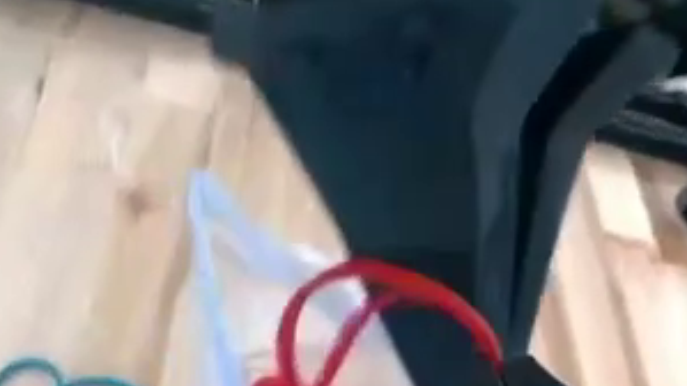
the spot at 175,166 or the spot at 605,102 nearer to camera
A. the spot at 175,166 B. the spot at 605,102
B
Camera-to-spot at 658,161 range?
A. 116 centimetres B. 57 centimetres
B
the spot at 534,58 further than 6 centimetres from cam
A. No B. Yes
B
Compared with the spot at 685,224, is the spot at 465,99 farther from the camera?
A. No B. Yes
A
Give the depth of the spot at 676,189 relative to the camera.
A. 89 centimetres B. 55 centimetres
B
how far away is the spot at 465,99 from the spot at 175,166
A. 23 centimetres B. 33 centimetres C. 16 centimetres D. 11 centimetres
B
